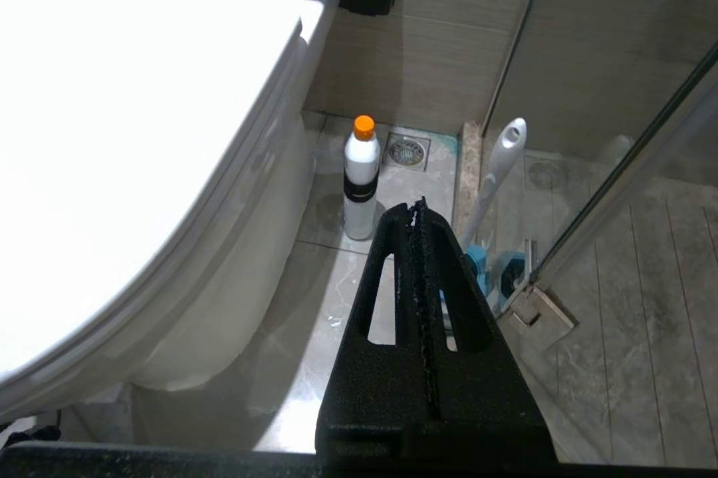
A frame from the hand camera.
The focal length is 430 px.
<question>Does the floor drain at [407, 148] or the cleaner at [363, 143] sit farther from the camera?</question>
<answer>floor drain</answer>
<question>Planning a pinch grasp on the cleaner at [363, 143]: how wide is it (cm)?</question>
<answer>5.5</answer>
